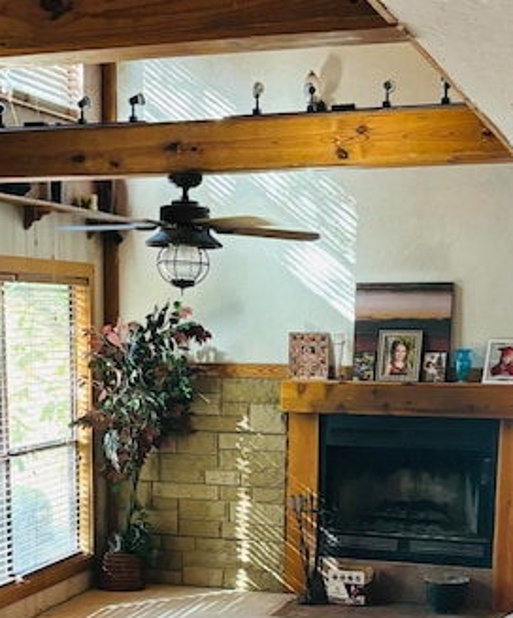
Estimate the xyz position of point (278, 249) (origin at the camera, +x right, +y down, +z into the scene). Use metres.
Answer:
(0.14, -0.37, 6.77)

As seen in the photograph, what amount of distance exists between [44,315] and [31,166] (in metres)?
1.64

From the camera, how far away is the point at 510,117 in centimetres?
351

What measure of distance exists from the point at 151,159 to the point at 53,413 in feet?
7.40

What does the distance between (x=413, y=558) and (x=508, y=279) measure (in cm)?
183

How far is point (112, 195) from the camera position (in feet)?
23.5

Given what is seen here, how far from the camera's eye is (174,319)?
22.0ft

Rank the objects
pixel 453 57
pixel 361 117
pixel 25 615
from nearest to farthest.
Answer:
pixel 453 57 < pixel 361 117 < pixel 25 615

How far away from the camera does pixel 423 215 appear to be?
21.4 feet

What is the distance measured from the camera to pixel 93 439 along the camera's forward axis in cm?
688

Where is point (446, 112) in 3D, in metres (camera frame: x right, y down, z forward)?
(0.78, -0.81, 4.45)

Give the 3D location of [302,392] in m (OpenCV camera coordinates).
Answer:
(0.29, 0.53, 6.51)

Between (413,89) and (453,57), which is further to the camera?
(413,89)

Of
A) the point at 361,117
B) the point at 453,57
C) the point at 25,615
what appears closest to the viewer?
the point at 453,57

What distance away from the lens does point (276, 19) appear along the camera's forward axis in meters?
2.46

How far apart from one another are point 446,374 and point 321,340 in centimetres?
80

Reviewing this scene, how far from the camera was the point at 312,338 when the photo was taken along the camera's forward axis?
6600mm

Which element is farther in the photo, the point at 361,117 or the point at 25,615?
the point at 25,615

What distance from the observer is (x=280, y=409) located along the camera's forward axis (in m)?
6.72

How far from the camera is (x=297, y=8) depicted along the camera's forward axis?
2.44m

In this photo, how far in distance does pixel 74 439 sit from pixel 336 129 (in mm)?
3093

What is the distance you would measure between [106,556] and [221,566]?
0.77m
